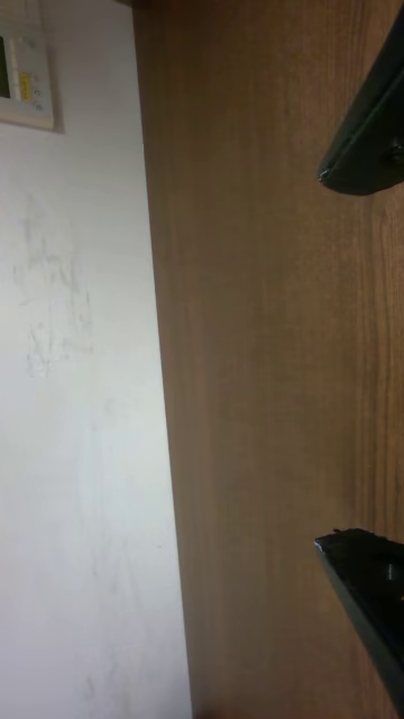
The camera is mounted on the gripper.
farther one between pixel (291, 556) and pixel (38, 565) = Pixel (38, 565)
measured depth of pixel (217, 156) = 16.8 inches
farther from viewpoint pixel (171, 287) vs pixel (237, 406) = Pixel (171, 287)
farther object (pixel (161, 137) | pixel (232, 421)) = Pixel (161, 137)
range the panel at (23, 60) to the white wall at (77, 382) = 18.4 inches
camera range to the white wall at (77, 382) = 22.2 inches
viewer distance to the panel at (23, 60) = 20.1 inches
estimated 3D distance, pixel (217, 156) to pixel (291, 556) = 18.0 inches
